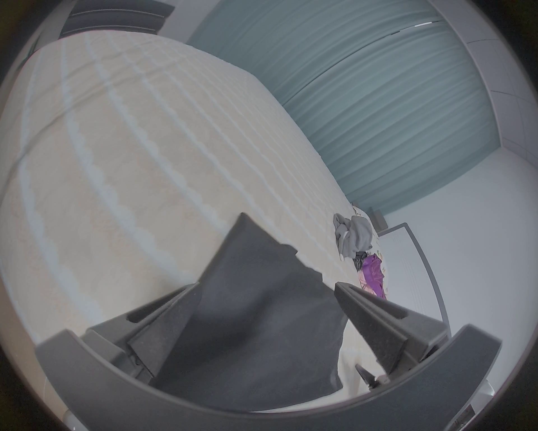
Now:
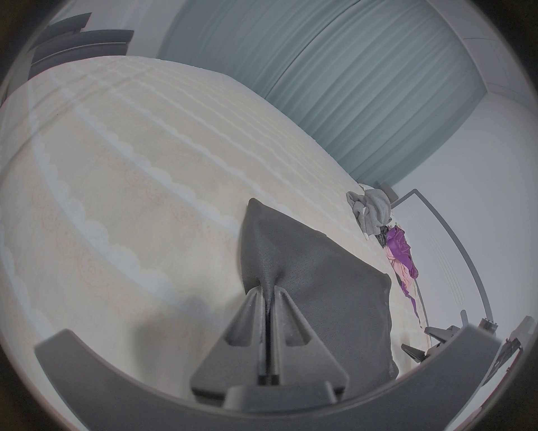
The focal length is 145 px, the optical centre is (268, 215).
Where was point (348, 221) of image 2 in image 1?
[327, 241]
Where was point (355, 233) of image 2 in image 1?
[331, 252]
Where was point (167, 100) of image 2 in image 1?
[192, 101]
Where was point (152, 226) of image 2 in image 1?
[168, 219]
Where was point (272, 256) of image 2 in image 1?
[249, 257]
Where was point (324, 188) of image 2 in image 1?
[313, 207]
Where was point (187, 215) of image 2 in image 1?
[193, 215]
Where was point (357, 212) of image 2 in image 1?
[338, 234]
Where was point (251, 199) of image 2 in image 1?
[242, 213]
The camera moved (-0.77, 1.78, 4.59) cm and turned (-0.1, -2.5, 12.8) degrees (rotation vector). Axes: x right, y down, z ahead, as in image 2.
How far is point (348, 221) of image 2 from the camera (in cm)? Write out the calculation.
Match in image 1: (327, 241)
Lens distortion: too large to triangulate
Estimated depth ≈ 36.4 cm
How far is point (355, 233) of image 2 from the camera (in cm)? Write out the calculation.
Match in image 1: (331, 252)
Lens distortion: too large to triangulate
Estimated depth ≈ 35.4 cm
